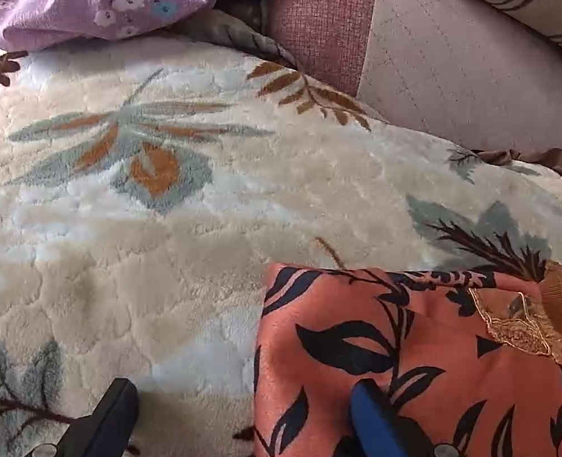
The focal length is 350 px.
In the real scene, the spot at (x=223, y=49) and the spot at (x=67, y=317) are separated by 26 centimetres, point to point.
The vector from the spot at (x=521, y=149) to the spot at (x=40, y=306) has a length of 46 centimetres.
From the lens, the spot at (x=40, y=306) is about 12 centimetres away.
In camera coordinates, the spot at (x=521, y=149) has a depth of 33 centimetres.
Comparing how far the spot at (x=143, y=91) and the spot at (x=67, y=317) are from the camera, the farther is the spot at (x=143, y=91).
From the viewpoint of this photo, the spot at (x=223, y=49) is 28 centimetres away.
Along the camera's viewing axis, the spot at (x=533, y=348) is 15 centimetres out.
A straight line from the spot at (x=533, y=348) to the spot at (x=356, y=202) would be 14 centimetres long.
